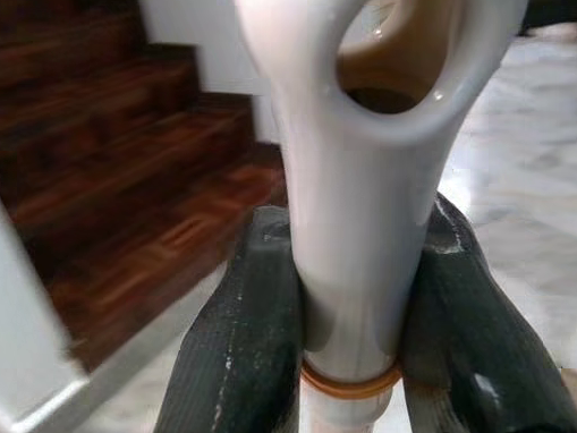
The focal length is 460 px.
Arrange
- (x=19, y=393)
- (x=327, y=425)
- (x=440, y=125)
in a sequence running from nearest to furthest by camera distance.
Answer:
(x=440, y=125)
(x=327, y=425)
(x=19, y=393)

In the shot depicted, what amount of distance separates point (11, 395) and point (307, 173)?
3.528 feet

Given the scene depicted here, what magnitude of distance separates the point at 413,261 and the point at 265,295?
23mm

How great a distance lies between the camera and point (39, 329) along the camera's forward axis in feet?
3.055

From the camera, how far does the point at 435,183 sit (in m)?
0.063

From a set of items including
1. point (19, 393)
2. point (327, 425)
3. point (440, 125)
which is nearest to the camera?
point (440, 125)

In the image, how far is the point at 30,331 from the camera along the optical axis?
0.922 meters

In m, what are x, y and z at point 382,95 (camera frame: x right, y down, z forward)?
(0.013, -0.017, 0.062)

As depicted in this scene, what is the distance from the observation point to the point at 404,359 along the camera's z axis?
0.269 ft

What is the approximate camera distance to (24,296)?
2.963ft

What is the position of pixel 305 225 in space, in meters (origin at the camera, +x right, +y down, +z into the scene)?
(0.003, 0.001, 0.066)

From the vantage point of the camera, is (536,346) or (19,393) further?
(19,393)

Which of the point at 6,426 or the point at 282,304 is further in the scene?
the point at 6,426

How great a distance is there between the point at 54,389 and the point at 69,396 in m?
0.034

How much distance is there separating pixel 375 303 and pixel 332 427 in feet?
0.160

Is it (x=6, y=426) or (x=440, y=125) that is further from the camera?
(x=6, y=426)

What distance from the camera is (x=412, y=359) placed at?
0.250 feet

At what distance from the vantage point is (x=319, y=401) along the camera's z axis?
9.4 cm

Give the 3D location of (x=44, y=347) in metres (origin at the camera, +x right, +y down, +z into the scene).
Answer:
(-0.481, 0.259, 0.948)

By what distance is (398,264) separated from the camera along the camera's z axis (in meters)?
0.068

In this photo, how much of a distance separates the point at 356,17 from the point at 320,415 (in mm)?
80

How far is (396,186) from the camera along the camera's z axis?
0.193 feet
